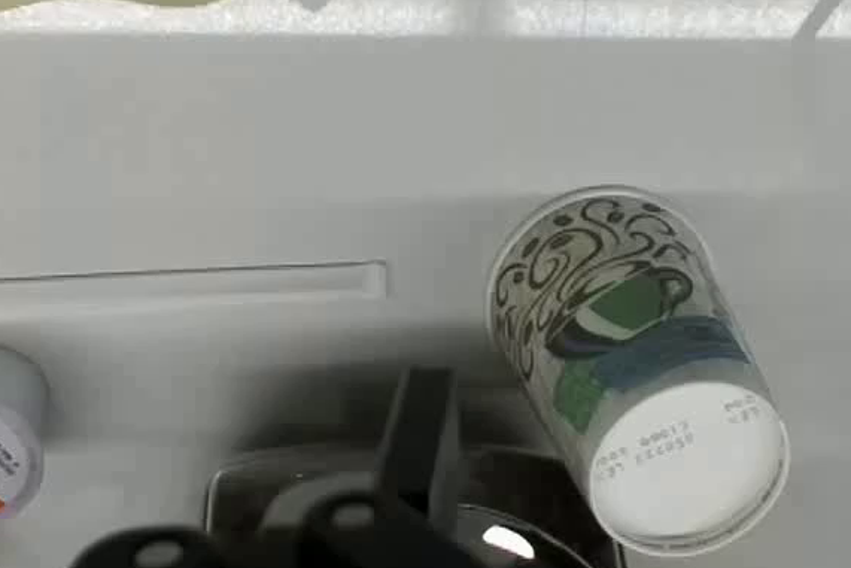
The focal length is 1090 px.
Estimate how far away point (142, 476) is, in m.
0.40
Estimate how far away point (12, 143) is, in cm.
34.4
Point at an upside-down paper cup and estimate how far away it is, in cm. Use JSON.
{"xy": [632, 373], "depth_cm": 30.9}
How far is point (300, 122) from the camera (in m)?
0.36
